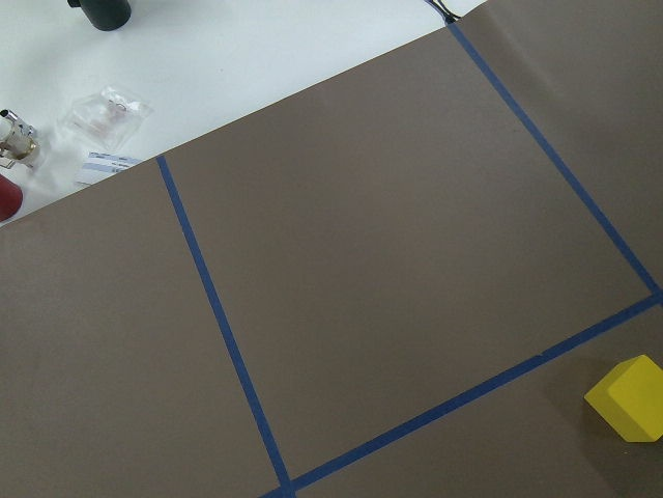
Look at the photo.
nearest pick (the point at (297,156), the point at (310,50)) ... The point at (297,156).
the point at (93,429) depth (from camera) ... 47.6 cm.
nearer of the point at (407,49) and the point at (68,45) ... The point at (407,49).
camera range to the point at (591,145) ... 53.3 cm.
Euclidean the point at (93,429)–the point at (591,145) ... 60.3 cm.
